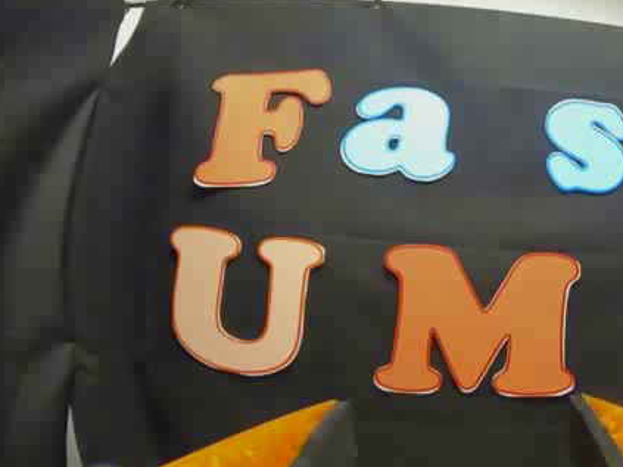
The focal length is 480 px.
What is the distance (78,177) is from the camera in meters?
0.920

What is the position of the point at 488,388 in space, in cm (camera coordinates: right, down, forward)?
(27.3, 30.5, 70.6)

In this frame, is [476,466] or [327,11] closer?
[476,466]

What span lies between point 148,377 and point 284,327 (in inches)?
12.27

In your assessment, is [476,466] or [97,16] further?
[97,16]

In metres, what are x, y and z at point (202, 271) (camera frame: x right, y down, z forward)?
(-0.201, 0.082, 0.836)

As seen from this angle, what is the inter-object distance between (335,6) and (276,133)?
40.6 cm

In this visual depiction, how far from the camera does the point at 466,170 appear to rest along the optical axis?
81.0 centimetres

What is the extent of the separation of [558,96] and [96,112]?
1.026 metres

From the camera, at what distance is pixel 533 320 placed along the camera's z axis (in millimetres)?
705

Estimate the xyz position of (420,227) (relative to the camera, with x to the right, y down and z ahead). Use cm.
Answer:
(18.9, -1.1, 79.6)

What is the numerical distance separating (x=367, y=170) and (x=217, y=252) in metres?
0.325

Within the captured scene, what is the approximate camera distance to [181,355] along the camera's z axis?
0.821 meters

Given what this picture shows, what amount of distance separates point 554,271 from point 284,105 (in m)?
0.629

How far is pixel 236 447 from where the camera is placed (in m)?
0.122

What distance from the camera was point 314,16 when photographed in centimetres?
98.4

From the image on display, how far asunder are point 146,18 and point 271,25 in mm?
373

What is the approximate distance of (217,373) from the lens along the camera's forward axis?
803 mm

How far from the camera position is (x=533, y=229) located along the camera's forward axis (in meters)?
0.750

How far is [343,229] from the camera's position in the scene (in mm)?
820
